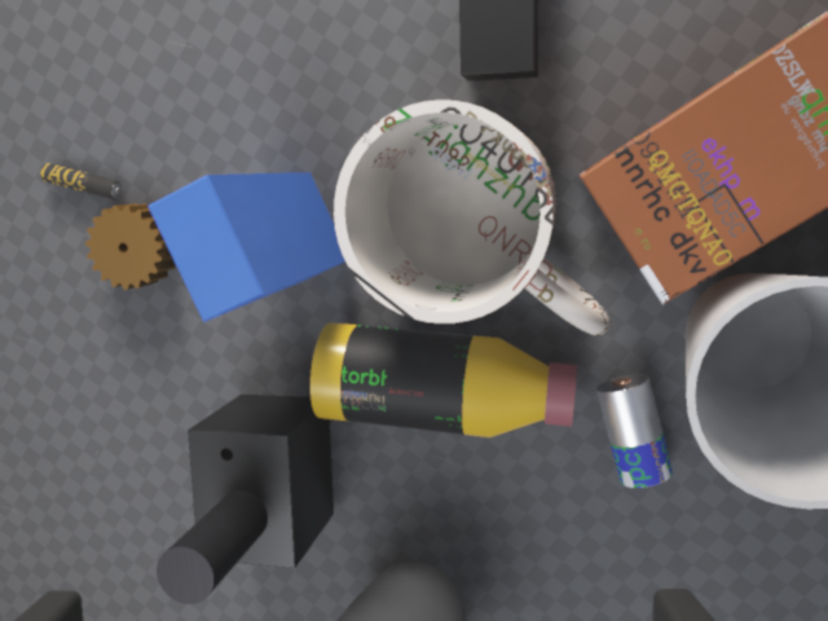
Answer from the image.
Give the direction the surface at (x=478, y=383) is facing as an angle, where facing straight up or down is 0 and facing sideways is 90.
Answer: around 19°
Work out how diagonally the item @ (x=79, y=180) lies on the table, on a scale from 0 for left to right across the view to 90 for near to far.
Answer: around 13°
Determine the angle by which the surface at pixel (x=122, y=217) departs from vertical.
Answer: around 89°
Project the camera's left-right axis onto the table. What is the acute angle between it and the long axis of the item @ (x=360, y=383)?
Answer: around 3°
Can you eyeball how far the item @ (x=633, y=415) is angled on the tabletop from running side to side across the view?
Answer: around 74°
